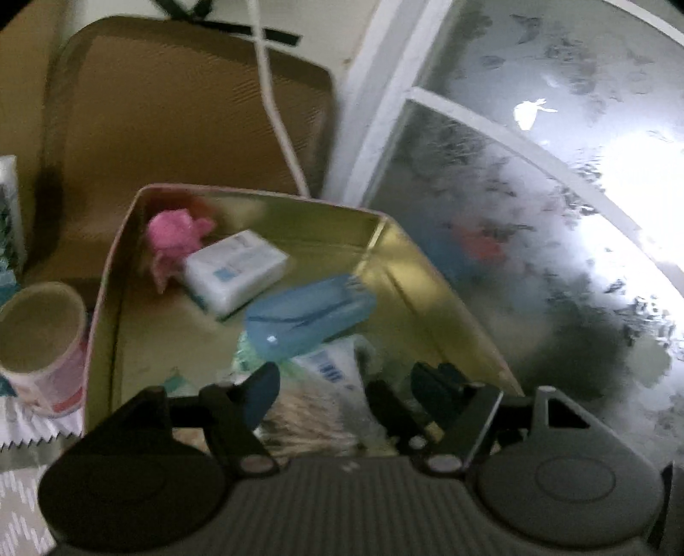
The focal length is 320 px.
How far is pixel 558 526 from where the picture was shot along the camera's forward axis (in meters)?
0.034

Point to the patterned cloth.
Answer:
[21, 483]

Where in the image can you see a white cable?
[268, 98]

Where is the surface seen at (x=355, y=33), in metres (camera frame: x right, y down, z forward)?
(0.007, -0.374, 0.342)

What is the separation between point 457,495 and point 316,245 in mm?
356

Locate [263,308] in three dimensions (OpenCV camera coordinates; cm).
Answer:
(-6.7, 1.1, 24.1)

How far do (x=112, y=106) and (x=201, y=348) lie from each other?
0.854 feet

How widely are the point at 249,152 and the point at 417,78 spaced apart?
10.05 inches

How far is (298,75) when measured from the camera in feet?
1.006

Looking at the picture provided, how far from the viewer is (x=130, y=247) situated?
230 mm

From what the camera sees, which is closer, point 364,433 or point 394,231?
point 364,433

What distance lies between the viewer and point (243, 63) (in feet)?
0.858

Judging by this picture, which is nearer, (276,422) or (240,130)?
(276,422)

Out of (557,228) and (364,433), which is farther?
(557,228)

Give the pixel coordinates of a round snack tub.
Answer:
(41,342)

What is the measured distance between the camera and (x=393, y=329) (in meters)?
0.333

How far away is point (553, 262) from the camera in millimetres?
307

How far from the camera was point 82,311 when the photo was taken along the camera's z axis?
0.508ft

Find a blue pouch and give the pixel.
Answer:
(308, 316)

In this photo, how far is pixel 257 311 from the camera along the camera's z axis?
0.238 metres

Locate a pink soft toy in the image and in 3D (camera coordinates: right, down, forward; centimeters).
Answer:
(175, 235), at (-15.4, -5.2, 24.6)

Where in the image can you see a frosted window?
(534, 192)

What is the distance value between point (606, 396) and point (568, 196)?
24.2 cm
